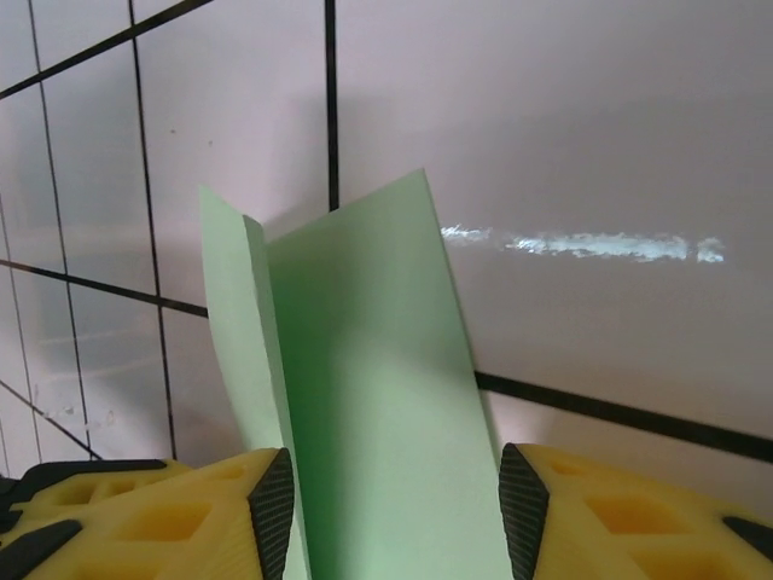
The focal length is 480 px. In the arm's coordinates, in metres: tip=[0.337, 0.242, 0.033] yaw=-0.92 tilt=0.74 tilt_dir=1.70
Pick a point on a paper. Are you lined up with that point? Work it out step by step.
Paper: at (395, 458)
Spot straight below the gripper: (457, 432)
Gap right in the image ≈ -0.018 m
Gap up in the image ≈ -0.011 m
Image right, in the arm's axes = (cos(yaw), sin(yaw)) = (cos(-0.92), sin(-0.92)) = (0.606, -0.796)
Image up, in the arm's axes = (-sin(yaw), cos(yaw)) = (0.796, 0.606)
Move = gap right × image right + gap up × image up = -0.018 × (0.606, -0.796) + (-0.011) × (0.796, 0.606) = (-0.020, 0.008) m
New position = tip + move = (0.337, 0.242) + (-0.020, 0.008) = (0.317, 0.250) m
Distance to move = √((-0.020)² + 0.008²) = 0.022 m
Lined up (within 0.02 m)? 0.022 ≥ 0.02, so no
